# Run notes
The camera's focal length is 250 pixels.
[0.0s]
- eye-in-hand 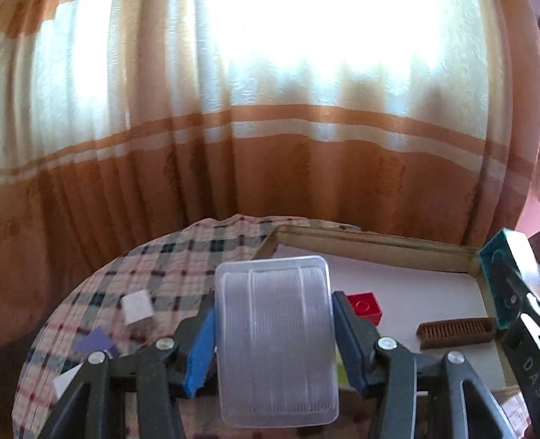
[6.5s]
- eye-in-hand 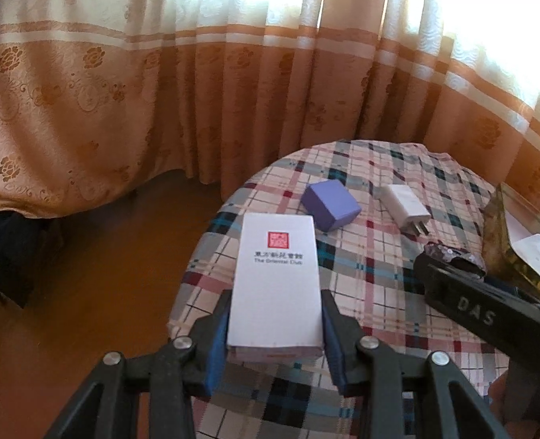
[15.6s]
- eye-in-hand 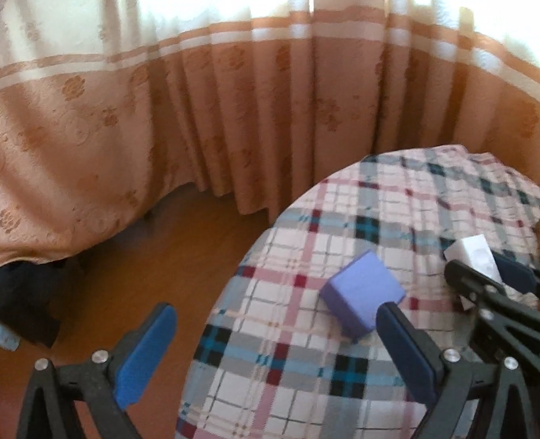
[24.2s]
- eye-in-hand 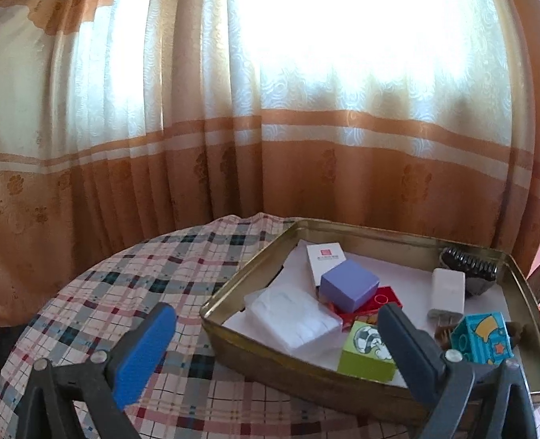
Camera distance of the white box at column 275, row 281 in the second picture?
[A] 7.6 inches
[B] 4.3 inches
B
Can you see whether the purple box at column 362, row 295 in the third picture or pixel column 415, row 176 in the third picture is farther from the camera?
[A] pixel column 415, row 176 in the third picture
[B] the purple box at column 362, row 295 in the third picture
A
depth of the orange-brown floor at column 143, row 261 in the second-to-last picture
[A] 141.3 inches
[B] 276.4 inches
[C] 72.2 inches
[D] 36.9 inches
D
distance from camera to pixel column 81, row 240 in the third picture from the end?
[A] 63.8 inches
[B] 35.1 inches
B
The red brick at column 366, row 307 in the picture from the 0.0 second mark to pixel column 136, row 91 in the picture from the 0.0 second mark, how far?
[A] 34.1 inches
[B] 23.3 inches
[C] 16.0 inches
B
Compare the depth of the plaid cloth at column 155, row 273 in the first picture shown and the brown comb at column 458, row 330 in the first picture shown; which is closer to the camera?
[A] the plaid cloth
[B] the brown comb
B
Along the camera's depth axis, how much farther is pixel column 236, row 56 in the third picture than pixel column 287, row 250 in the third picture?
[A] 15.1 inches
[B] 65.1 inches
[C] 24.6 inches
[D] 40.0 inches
A
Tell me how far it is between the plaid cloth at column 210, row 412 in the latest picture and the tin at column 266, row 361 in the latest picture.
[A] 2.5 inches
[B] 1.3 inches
A
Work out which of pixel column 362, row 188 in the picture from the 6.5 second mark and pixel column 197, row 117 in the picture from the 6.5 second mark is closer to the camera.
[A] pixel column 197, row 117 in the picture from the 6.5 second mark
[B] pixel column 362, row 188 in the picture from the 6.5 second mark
B
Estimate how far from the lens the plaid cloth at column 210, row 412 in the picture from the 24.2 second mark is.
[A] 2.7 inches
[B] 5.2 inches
B
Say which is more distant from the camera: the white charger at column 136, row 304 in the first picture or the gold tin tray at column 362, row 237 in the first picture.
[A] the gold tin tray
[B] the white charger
A
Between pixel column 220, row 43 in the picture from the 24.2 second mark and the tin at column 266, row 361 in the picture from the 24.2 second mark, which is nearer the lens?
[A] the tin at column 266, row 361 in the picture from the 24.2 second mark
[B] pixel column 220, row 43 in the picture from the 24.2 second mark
A
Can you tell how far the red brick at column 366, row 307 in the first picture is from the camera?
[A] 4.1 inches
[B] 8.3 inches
B
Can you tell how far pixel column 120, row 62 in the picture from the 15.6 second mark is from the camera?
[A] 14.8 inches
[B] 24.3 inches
B
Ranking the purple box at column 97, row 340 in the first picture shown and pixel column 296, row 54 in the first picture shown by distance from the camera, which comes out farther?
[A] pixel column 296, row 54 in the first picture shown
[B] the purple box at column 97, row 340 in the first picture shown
A
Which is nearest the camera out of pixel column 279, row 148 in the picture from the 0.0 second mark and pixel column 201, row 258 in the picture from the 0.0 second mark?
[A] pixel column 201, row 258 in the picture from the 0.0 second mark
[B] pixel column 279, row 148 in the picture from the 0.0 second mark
A
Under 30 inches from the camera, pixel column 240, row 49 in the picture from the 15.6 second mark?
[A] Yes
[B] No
A
